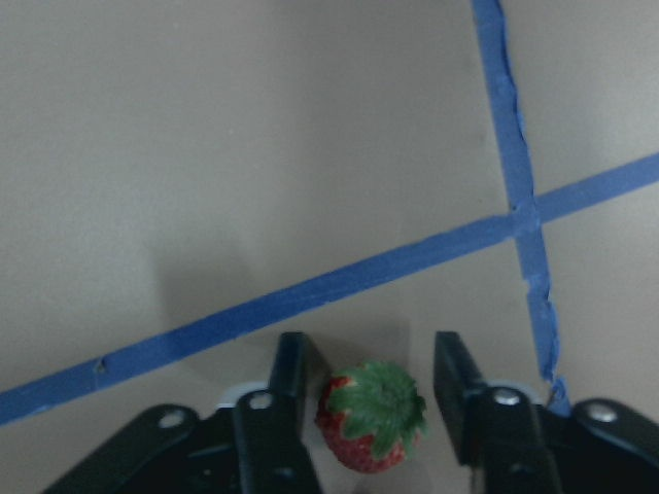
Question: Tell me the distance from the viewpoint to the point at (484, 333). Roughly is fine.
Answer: 16 centimeters

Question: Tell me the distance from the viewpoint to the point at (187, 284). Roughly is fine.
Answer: 14 centimeters

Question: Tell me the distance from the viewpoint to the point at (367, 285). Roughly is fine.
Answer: 15 centimeters

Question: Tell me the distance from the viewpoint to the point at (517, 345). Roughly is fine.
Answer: 17 centimeters

